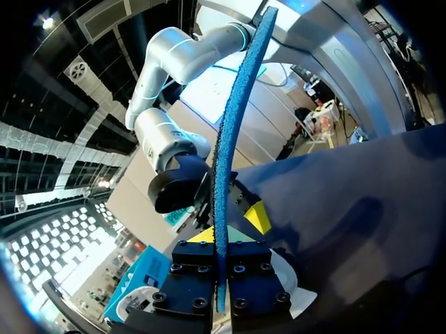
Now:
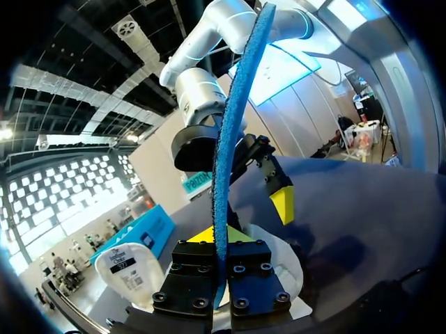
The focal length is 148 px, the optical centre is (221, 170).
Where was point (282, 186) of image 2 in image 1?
[251, 205]
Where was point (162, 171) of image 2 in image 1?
[141, 210]
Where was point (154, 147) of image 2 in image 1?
[126, 188]
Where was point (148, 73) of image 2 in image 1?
[104, 114]
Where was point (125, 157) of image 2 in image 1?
[101, 205]
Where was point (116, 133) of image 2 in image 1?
[86, 182]
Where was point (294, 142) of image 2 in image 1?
[259, 147]
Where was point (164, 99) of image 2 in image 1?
[125, 138]
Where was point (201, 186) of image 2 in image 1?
[182, 216]
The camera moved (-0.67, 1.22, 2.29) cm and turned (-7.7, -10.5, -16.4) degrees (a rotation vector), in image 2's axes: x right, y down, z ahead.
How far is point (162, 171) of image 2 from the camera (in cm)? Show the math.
Match in image 1: (141, 210)
Lens distortion: too large to triangulate
Estimated depth ≈ 243.0 cm
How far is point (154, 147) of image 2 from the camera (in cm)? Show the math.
Match in image 1: (126, 188)
Lens distortion: too large to triangulate
Estimated depth ≈ 237.1 cm
